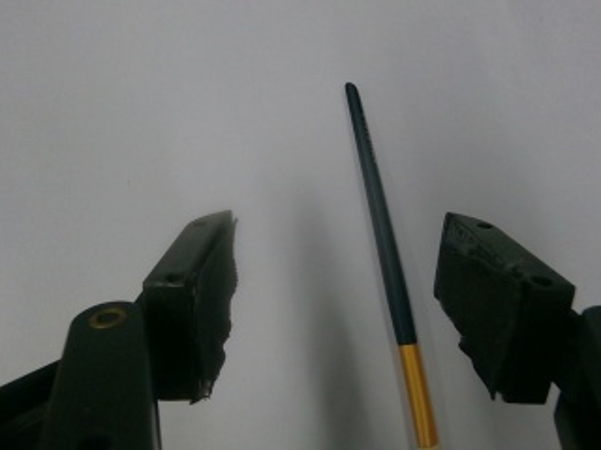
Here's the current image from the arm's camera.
Query: in the picture how much farther away the pencil at pixel (x=382, y=233) is than the spot at pixel (x=468, y=338)
Tell me briefly.
Result: 0.074m.
Query: Which of the spot at pixel (x=265, y=327) and the spot at pixel (x=248, y=42) is the camera farther from? Tell me briefly.
Result: The spot at pixel (x=248, y=42) lies farther out.
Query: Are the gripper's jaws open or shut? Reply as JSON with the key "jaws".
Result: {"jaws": "open"}
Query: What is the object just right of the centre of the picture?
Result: It is a thin, dark blue-green stick with a gold-coloured part at its lower end, like the handle of a paintbrush.
Query: Please report the distance between the lens and the spot at pixel (x=145, y=308). Tell me briefly.
Result: It's roughly 0.073m from the lens.
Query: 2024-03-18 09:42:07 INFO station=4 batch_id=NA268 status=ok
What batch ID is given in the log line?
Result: The batch ID in the log line is NA268.
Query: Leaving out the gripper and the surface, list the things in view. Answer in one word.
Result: Stick
Query: Does the spot at pixel (x=0, y=180) fall at a range of less than 0.3m from the camera? Reply YES or NO.
Result: YES
